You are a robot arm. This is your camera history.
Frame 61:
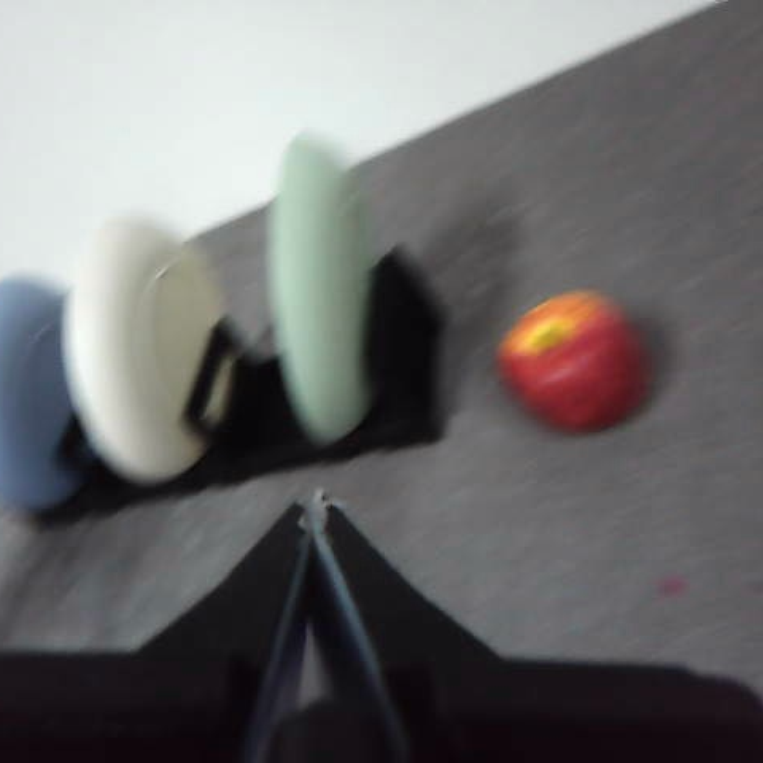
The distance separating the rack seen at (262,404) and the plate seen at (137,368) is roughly thirteen centimetres.
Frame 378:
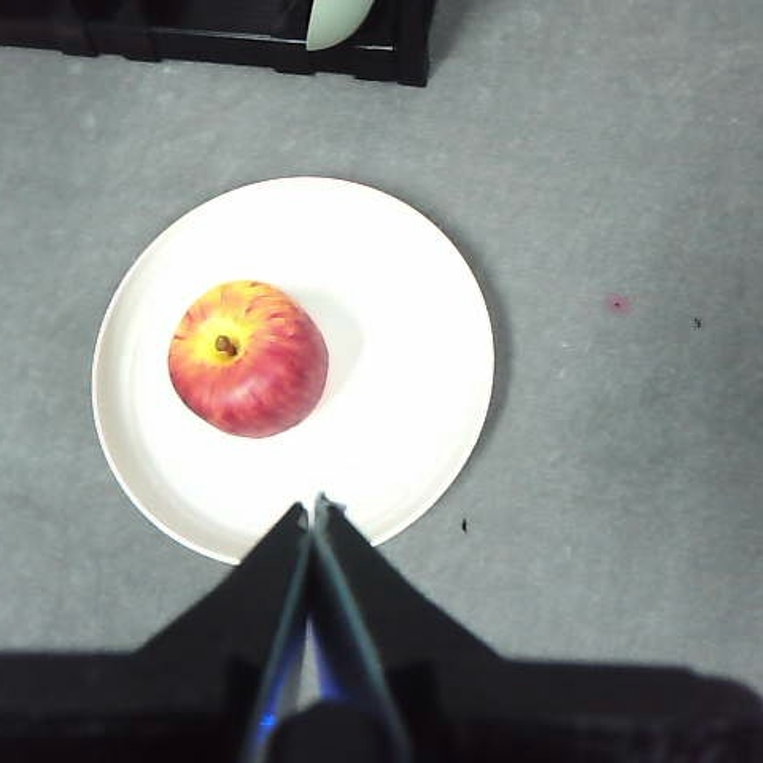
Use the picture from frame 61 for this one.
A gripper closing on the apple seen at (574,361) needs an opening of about seven centimetres.
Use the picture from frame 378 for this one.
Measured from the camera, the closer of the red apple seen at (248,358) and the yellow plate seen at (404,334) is the red apple.
